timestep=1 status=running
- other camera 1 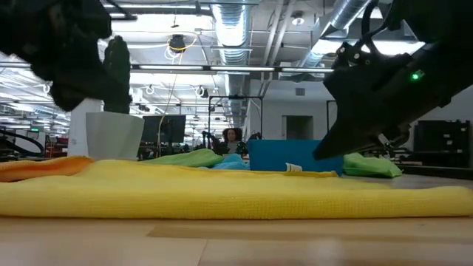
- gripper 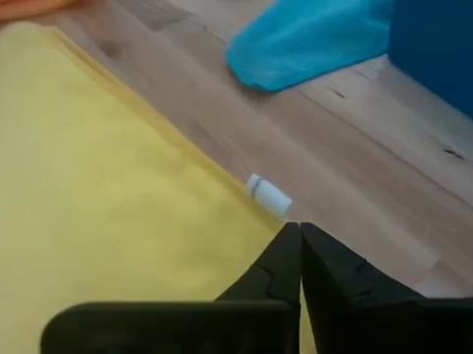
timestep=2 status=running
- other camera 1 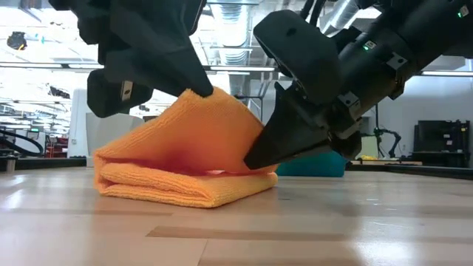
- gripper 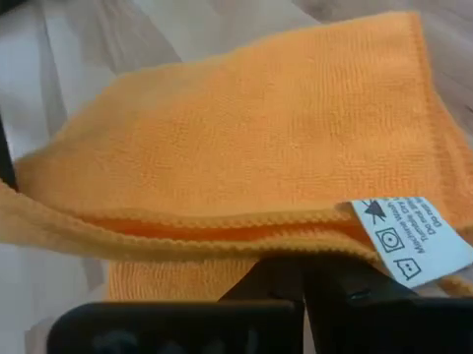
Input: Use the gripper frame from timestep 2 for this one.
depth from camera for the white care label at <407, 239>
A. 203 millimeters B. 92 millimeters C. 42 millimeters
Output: B.
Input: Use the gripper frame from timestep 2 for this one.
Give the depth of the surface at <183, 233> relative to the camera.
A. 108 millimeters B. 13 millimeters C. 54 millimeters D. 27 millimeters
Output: A.
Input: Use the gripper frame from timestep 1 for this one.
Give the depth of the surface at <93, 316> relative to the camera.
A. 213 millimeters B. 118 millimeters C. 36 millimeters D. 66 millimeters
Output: C.
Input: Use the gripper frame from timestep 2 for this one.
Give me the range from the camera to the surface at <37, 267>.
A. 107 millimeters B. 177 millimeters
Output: B.
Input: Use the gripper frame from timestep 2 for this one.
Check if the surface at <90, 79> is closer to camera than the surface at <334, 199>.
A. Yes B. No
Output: B.
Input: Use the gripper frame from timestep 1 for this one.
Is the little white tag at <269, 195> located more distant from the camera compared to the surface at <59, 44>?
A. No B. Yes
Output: A.
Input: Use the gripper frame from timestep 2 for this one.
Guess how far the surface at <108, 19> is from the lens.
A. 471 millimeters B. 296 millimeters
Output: B.
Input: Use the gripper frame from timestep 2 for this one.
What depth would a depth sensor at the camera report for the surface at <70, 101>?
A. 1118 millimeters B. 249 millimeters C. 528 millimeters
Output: B.
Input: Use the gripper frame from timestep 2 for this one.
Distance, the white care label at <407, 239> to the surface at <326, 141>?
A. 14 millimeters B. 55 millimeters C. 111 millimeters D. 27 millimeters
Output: B.
